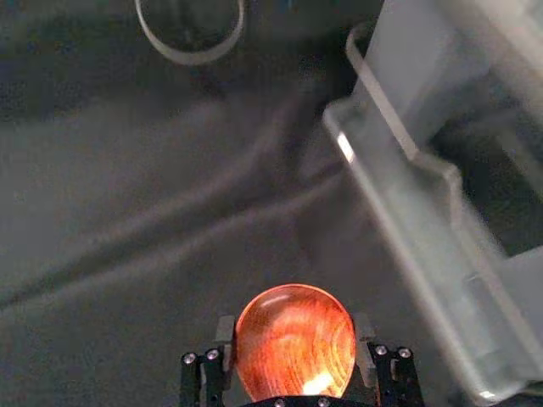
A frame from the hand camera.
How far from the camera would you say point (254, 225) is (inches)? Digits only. 10.0
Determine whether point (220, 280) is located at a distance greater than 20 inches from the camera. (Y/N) N
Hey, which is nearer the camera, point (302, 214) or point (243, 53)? point (302, 214)
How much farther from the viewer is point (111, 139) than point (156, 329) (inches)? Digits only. 2.2
